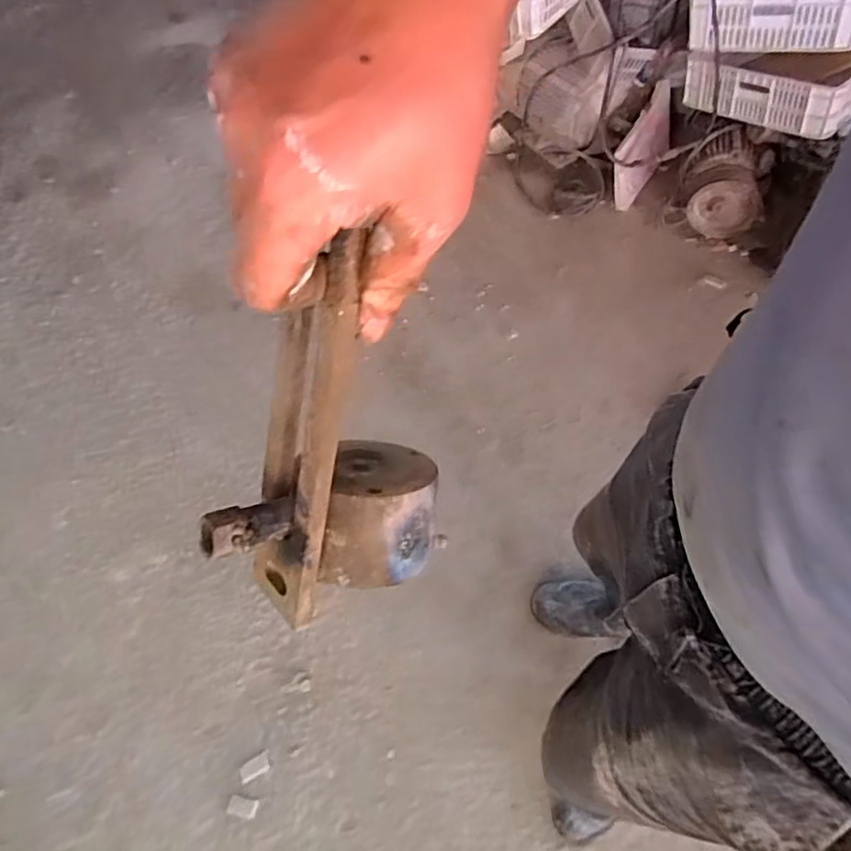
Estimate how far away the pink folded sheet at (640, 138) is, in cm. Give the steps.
Edge pixels: (666, 78), (619, 212)
Actual span ≈ 37.3 cm
Apparent span = sqrt((666 - 619)^2 + (212 - 78)^2) = 142 px
Focal length ≈ 620 px
Distance from the camera = focal length * actual span / apparent span = 620 * 37.3 / 142 = 162.9 cm
